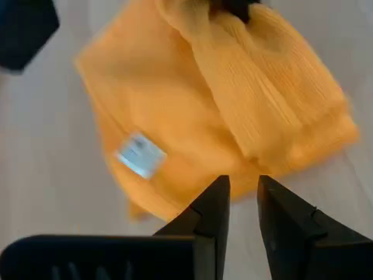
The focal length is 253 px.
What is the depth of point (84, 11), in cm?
22.7
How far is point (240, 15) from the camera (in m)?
0.147
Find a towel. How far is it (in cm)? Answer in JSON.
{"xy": [200, 109], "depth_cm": 15.5}
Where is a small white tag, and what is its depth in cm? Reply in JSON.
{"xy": [140, 154], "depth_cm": 15.4}
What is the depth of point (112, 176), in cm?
17.6
